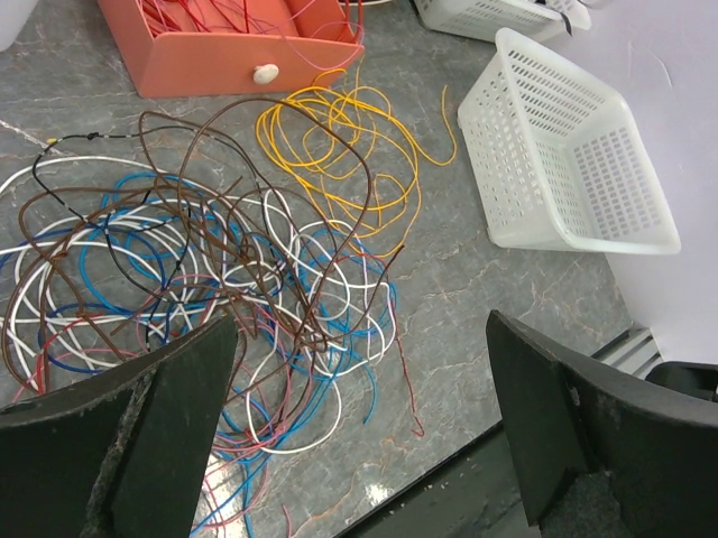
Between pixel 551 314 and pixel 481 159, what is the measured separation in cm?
21.6

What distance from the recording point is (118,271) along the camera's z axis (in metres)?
0.27

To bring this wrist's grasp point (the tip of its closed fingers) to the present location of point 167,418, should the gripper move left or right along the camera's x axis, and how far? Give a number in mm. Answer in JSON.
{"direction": "left", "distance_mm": 43}

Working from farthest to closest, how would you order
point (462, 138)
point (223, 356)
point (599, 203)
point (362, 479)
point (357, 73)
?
point (599, 203)
point (462, 138)
point (357, 73)
point (362, 479)
point (223, 356)

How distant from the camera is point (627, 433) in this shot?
0.228 feet

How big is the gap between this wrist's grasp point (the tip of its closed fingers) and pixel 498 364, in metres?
0.05

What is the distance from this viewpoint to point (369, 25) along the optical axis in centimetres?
51.7

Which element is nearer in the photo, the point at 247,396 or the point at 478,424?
the point at 247,396

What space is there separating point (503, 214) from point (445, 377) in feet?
0.66

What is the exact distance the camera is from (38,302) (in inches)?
9.60

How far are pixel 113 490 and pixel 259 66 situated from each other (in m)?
0.33

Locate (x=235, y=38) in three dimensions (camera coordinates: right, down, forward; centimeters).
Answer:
(-9.0, -16.0, 30.1)

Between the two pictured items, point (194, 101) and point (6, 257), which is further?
point (194, 101)

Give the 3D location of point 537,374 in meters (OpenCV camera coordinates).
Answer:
(0.042, 0.025, 0.106)

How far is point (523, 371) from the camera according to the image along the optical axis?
115 mm

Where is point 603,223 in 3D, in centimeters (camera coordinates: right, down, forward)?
(37.3, -7.4, 68.5)

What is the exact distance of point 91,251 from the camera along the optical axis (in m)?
0.27

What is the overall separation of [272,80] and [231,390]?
24.7cm

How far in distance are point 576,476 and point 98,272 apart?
277mm

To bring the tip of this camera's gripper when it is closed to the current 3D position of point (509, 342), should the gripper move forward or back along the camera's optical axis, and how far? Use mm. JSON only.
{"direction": "back", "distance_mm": 22}

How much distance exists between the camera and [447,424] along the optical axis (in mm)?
399

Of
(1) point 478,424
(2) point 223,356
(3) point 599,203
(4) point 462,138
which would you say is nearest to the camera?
(2) point 223,356

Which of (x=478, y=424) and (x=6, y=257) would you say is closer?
(x=6, y=257)

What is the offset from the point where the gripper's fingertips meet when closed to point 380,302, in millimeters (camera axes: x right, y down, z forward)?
(15, 10, 245)

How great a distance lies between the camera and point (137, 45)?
0.29 metres

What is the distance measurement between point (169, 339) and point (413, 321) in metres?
0.22

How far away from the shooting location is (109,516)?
0.253 ft
